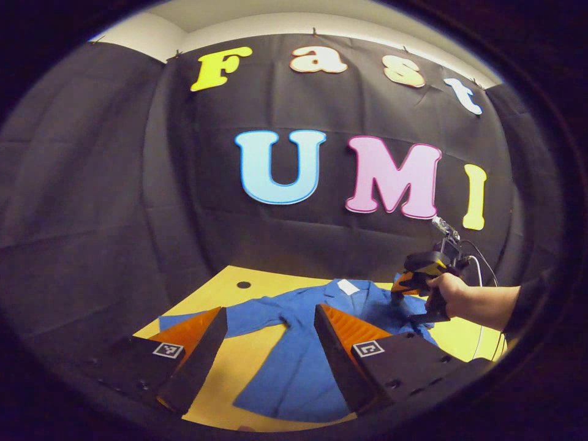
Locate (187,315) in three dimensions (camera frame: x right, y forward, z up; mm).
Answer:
(-325, 484, -343)

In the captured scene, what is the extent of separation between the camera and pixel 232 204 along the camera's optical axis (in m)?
0.84

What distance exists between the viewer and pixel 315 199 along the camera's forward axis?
80.3 centimetres

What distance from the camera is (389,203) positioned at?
30.41 inches

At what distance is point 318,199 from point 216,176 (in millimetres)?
471

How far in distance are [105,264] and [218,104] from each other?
98.3 centimetres

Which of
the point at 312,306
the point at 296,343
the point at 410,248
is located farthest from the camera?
the point at 410,248

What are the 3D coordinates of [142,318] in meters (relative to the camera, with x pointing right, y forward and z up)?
(-0.744, 0.646, -0.573)

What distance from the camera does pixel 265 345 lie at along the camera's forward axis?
0.42 m

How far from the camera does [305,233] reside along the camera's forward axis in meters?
0.84

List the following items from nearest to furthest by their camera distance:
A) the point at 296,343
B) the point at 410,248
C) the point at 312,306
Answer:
the point at 296,343
the point at 312,306
the point at 410,248

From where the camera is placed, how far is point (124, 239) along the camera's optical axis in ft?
2.09

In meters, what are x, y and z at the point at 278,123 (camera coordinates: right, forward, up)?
(-0.054, 0.750, 0.475)

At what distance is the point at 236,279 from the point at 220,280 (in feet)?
0.24

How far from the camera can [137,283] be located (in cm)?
67.3

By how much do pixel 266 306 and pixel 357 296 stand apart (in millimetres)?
368

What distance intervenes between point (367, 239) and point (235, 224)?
1.965ft

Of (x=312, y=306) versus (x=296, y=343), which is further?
(x=312, y=306)

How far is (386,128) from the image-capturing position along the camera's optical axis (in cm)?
71.6

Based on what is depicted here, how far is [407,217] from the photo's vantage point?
77.1 centimetres

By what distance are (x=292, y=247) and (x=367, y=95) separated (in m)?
0.89

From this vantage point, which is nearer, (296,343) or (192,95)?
(296,343)

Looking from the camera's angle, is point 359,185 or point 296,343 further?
point 359,185
